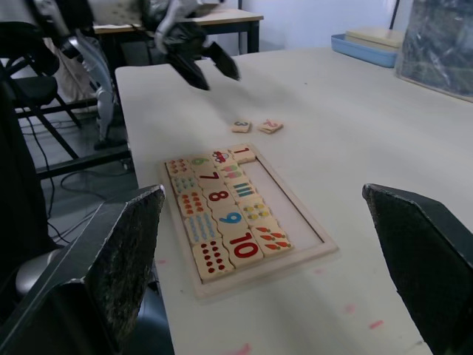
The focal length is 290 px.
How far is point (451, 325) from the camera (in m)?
0.062
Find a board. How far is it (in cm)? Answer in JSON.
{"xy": [261, 232], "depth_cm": 26.2}
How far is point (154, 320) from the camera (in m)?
0.441
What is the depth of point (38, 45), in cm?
36.7
